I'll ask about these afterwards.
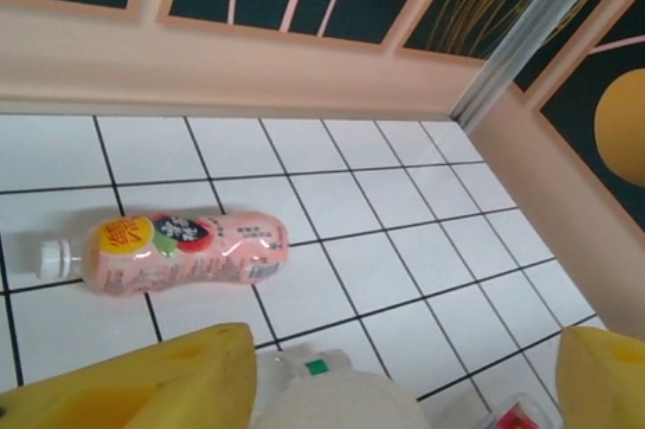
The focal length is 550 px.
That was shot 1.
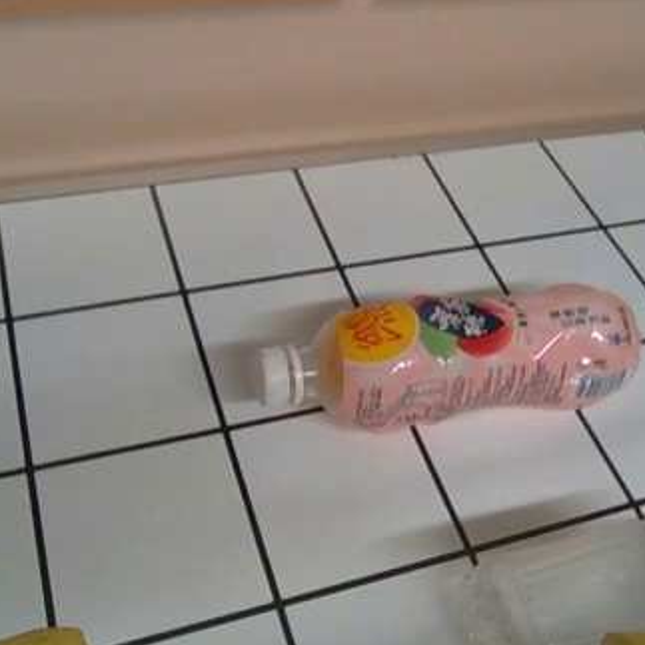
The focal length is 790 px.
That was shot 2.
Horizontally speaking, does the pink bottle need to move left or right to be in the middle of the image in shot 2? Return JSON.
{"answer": "left"}
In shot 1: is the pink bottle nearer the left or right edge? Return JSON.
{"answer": "left"}
